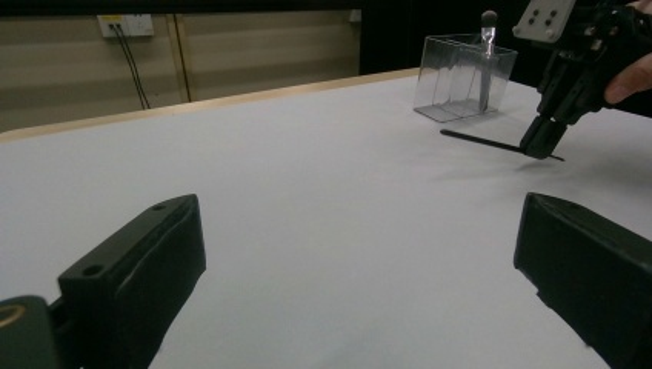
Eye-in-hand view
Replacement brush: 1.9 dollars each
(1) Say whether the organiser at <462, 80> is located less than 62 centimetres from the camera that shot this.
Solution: yes
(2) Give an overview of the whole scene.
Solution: A mostly empty white tabletop is seen between two dark gripper fingers. Towards the back right, a clear container holds a brush, and another black gripper reaches down to a thin dark stick, with part of a person's hand beside it. Beige panels and a white socket with dark cables are visible in the background.
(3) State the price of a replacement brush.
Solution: A replacement brush costs 1.9 dollars.
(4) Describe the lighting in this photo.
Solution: Dim and rather flat
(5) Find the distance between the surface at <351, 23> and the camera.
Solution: 178.0 centimetres
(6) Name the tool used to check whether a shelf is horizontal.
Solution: A spirit level
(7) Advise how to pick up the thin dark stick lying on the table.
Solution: Grip it gently around the middle
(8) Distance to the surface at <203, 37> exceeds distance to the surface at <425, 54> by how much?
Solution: 96.5 centimetres
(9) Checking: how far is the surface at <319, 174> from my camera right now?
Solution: 32.8 centimetres
